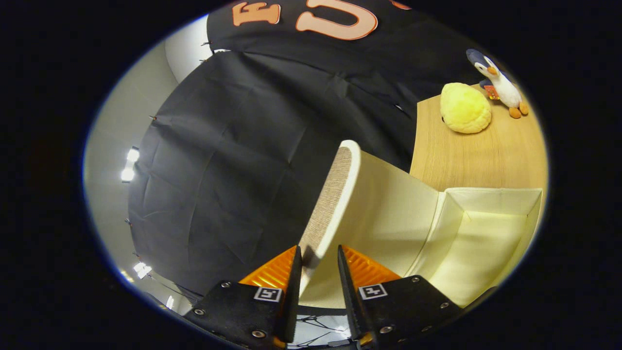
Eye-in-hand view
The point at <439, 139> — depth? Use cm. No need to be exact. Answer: Close to 37 cm.
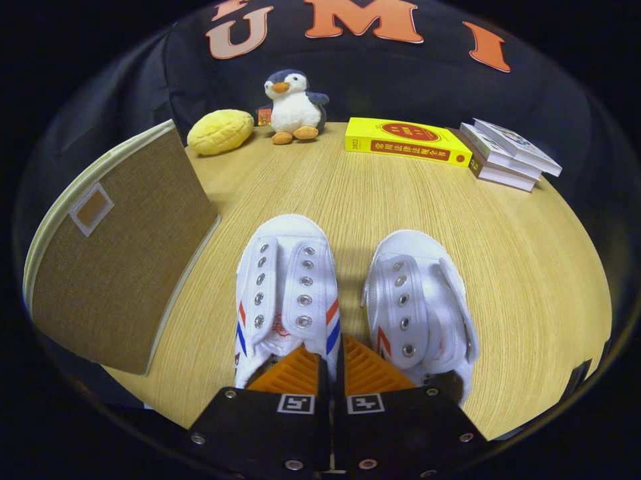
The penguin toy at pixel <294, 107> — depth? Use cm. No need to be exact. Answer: Close to 39 cm.
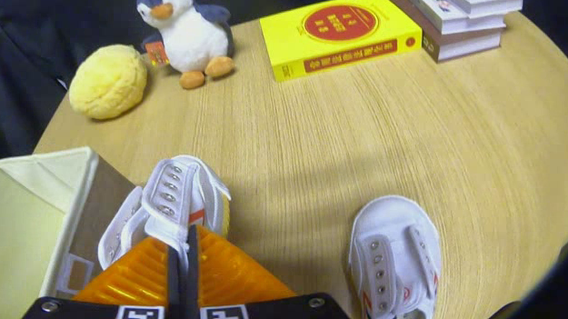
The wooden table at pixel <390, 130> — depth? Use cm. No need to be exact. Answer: Close to 36 cm.
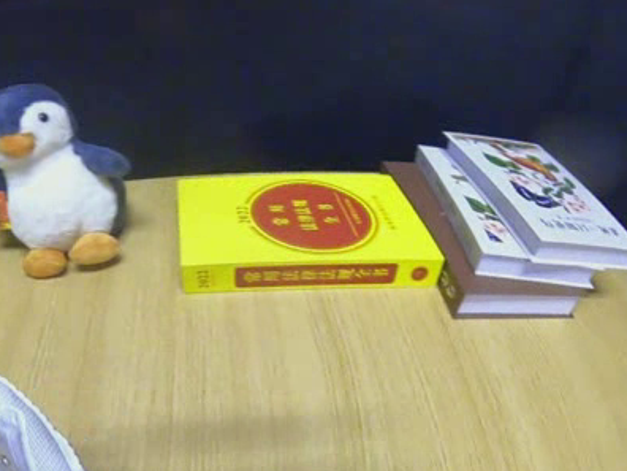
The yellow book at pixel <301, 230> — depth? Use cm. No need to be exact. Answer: Close to 52 cm.
